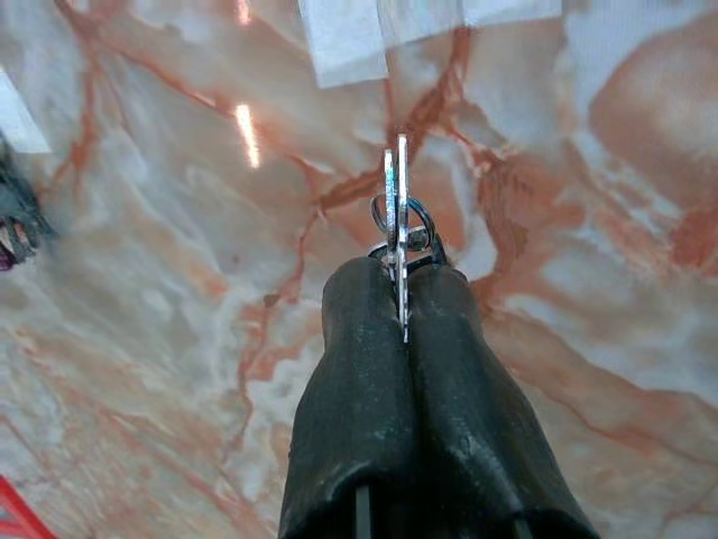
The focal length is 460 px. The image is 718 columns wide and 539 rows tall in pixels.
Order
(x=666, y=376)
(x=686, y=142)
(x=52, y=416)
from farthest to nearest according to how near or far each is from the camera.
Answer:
(x=52, y=416) → (x=666, y=376) → (x=686, y=142)

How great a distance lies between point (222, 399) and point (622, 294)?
0.291 m

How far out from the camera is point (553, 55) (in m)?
0.166

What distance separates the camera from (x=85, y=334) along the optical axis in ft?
1.262

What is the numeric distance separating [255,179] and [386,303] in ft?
0.598

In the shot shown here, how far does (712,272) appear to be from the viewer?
18.4cm

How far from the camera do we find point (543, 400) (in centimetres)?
24.8

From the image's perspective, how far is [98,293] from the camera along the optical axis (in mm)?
347

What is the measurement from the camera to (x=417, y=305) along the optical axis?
79 millimetres

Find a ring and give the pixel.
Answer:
(424, 216)

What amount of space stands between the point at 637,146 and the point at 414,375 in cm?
15.7

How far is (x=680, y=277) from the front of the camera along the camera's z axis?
19.0cm

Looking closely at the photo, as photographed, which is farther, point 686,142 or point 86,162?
point 86,162

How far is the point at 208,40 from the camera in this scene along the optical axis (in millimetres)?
212

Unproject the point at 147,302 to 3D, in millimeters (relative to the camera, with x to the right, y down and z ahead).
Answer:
(-156, 24, 331)

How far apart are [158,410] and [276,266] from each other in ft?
0.752

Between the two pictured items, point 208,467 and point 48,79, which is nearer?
point 48,79

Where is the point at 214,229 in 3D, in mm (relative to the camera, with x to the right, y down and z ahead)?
(-87, -24, 271)
